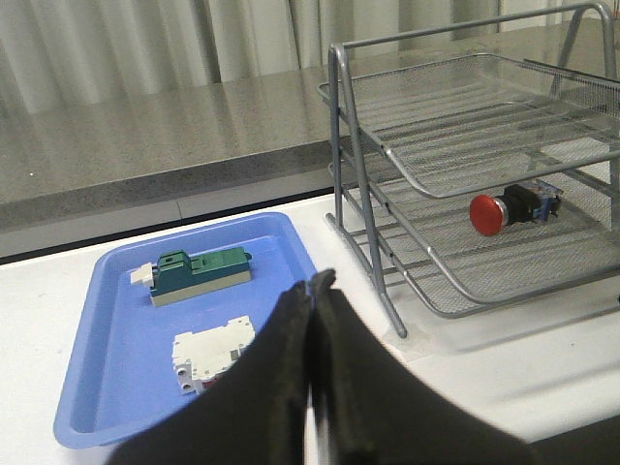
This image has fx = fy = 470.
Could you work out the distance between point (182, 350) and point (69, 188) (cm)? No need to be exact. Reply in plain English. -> The vector from point (182, 350) to point (69, 188) has a length of 38cm.
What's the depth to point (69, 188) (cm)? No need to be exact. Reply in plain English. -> From the viewpoint of this photo, point (69, 188) is 70cm away.
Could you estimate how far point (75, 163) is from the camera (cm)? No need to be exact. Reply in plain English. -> The depth of point (75, 163) is 80cm.
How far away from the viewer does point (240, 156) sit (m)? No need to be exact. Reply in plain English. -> Point (240, 156) sits 0.73m from the camera.
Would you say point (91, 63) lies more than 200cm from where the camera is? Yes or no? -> no
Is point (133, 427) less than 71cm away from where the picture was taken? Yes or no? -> yes
